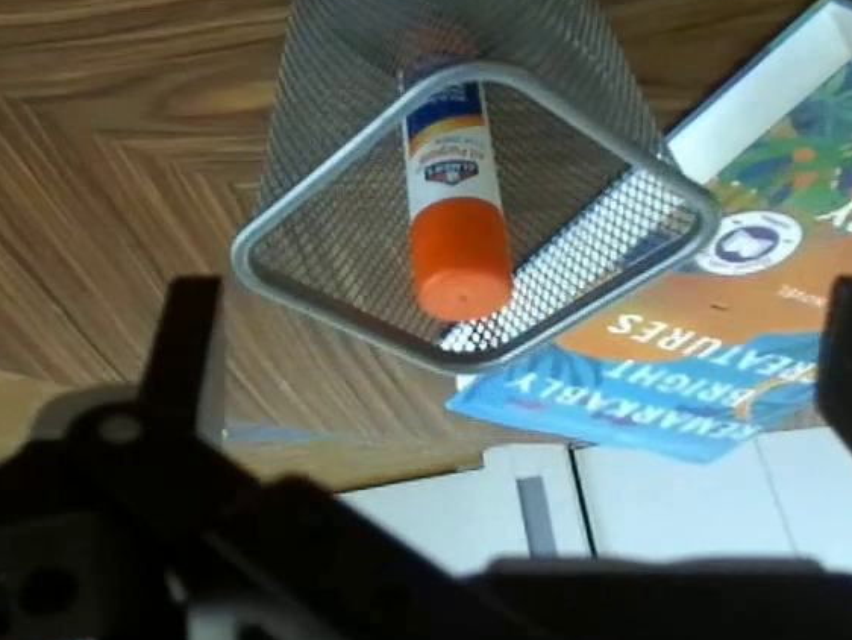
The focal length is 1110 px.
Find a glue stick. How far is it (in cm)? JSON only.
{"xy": [458, 246], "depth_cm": 30.4}
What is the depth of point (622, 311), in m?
0.43
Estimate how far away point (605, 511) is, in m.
2.28
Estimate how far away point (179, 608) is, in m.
0.10
